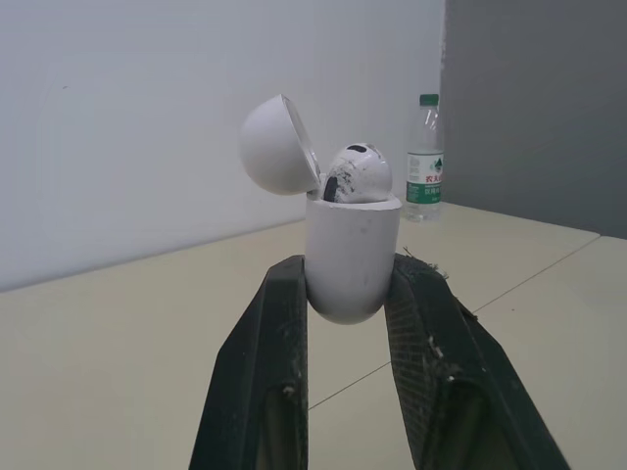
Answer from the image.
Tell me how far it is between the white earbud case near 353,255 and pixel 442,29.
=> Roughly 100.2cm in a straight line.
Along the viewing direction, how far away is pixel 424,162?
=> 71.2cm from the camera.
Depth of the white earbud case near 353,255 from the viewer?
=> Roughly 8.1cm.
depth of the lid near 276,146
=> Depth: 7.7cm.
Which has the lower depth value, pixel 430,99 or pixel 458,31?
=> Pixel 430,99 is closer to the camera.
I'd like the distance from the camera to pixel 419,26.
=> I'd estimate 84.5cm.
